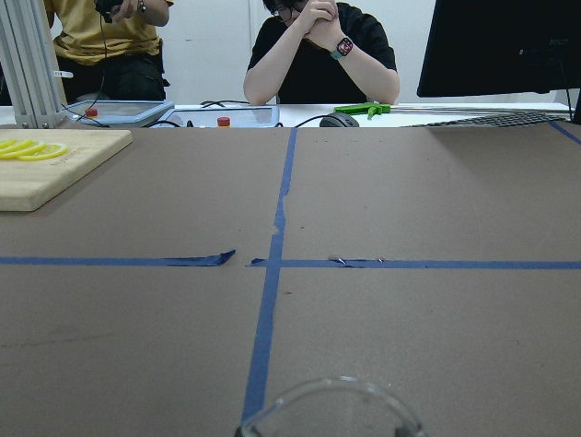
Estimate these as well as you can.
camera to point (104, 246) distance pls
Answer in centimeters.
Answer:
35.0 cm from the camera.
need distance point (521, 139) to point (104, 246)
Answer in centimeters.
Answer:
I get 56.8 cm.
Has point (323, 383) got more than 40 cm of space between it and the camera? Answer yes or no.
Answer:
No.
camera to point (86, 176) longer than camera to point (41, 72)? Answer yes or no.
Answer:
No.
